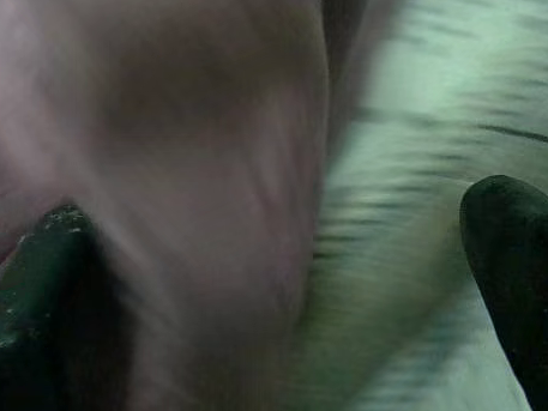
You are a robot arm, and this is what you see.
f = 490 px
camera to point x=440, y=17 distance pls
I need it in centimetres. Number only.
9.6
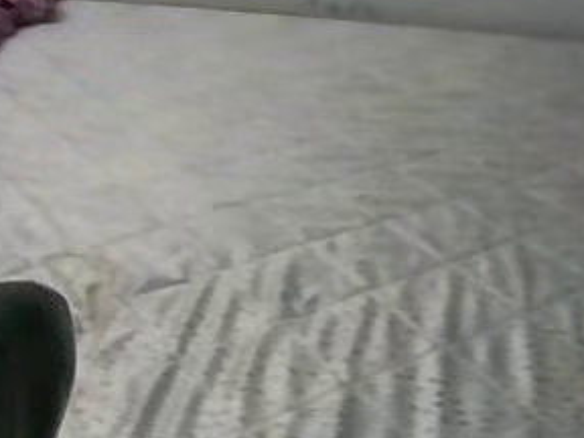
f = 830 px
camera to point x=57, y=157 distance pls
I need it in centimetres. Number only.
96.1
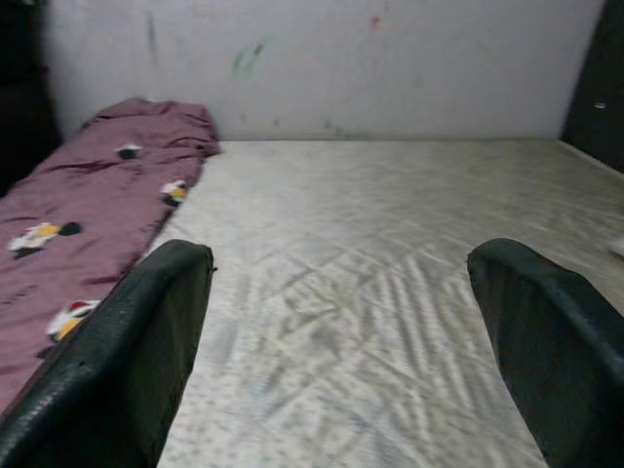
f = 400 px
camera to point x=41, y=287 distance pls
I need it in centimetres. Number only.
70.3
